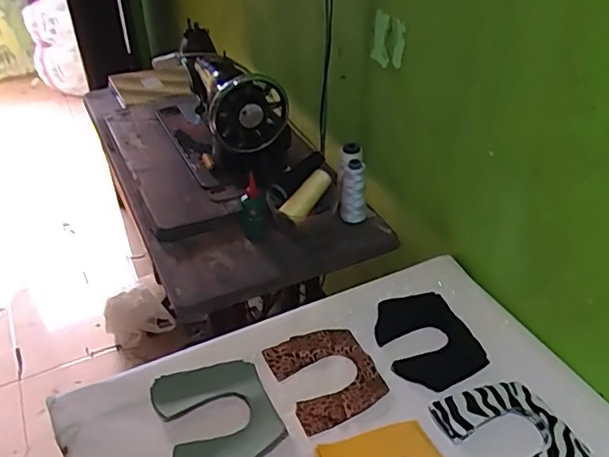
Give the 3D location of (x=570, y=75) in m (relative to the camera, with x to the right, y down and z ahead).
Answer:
(0.301, -0.173, 0.662)

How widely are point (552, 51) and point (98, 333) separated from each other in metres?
1.597

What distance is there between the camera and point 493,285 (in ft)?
2.903

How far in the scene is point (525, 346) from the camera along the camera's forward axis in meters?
0.796

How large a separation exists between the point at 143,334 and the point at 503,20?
1.431 meters

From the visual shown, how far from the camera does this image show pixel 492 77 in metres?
0.791

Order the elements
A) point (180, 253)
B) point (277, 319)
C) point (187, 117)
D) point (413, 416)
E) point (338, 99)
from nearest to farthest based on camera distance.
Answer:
point (413, 416), point (277, 319), point (180, 253), point (338, 99), point (187, 117)

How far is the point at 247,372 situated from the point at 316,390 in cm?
9.3

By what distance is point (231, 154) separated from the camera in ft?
3.506

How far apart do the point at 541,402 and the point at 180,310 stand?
0.523 meters

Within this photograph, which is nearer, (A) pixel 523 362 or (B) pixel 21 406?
(A) pixel 523 362

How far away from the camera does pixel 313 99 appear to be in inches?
50.70

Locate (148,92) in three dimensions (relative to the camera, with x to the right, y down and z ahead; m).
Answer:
(-0.425, -0.370, 1.590)

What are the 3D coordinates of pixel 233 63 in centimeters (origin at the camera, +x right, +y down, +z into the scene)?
(-13.3, -30.8, 109.4)

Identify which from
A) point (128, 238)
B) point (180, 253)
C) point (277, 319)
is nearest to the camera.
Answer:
point (277, 319)

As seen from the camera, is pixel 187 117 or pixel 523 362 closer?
pixel 523 362

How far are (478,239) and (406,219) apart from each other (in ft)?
0.588

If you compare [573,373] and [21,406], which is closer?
[573,373]

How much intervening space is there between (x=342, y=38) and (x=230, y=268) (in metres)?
0.487

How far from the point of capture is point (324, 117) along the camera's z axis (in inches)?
46.22

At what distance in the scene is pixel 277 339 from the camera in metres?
0.800

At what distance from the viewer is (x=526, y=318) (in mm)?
830

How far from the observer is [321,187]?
1.014 m
